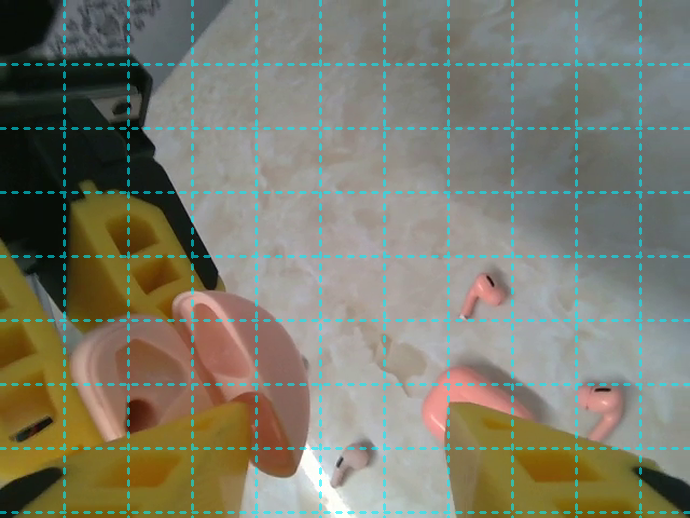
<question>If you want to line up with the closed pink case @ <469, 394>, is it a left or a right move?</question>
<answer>right</answer>
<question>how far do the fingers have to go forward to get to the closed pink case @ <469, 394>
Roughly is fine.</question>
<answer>approximately 11 centimetres</answer>
